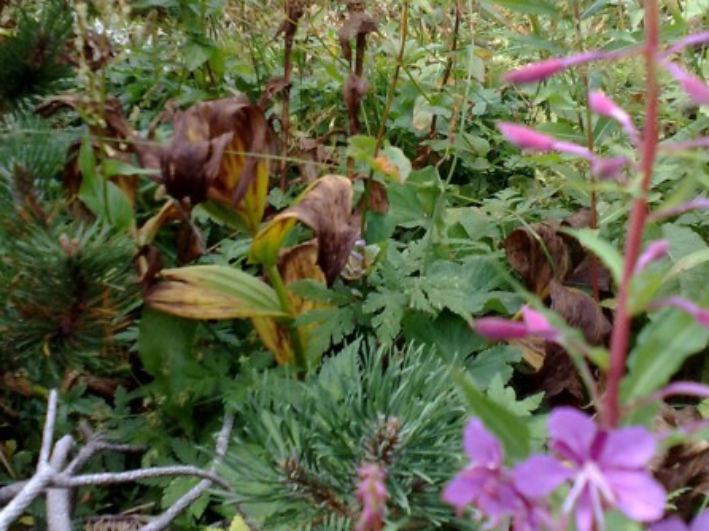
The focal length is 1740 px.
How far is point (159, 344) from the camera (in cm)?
177.7
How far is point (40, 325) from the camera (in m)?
1.62
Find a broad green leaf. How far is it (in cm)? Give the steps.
Location: (213, 294)
Endpoints: (147, 290), (280, 301)
Apparent size = sqrt((280 - 147)**2 + (301 - 290)**2) = 133 px
Actual size ~ 13.3 cm
Distance = focal length * actual size / apparent size = 1740 * 13.3 / 133 = 174.0 cm
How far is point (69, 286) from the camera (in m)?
1.60
